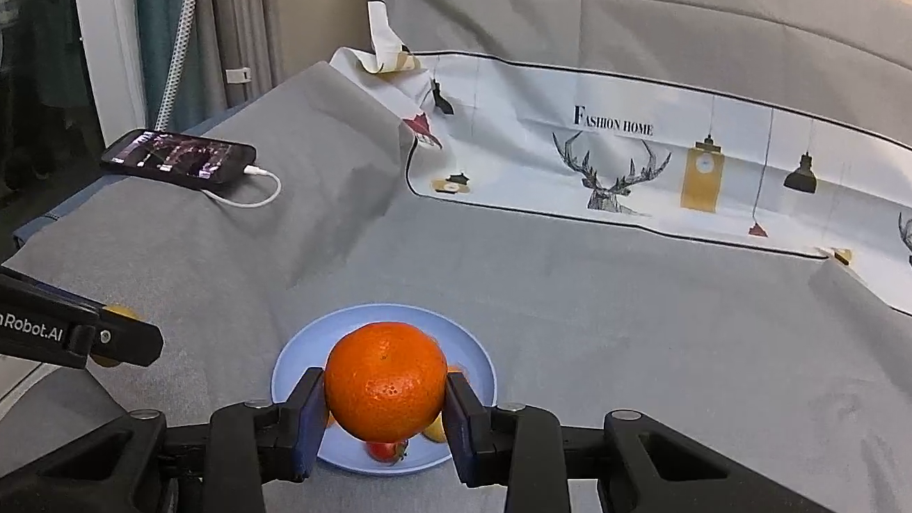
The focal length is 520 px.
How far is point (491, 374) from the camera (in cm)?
45.5
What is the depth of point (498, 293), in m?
0.591
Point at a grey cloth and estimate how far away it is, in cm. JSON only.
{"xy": [767, 357], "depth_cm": 47.2}
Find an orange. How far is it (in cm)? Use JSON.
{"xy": [385, 372], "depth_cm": 12.8}
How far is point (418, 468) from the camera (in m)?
0.380
